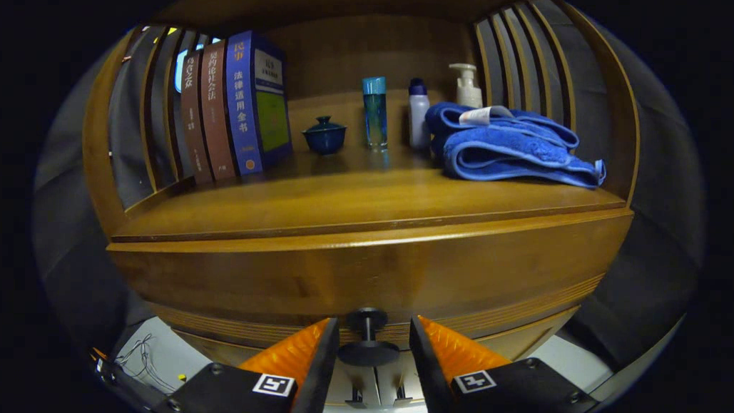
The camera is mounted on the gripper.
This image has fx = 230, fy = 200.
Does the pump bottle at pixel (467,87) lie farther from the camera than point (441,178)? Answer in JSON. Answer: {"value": true}
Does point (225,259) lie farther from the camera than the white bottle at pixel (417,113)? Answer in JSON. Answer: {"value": false}
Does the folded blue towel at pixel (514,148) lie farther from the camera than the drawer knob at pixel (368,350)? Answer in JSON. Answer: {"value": true}
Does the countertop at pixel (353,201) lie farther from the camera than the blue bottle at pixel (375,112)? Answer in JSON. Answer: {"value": false}
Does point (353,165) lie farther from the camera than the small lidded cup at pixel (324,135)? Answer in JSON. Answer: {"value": false}
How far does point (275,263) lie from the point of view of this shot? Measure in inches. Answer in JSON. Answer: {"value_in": 4.6}
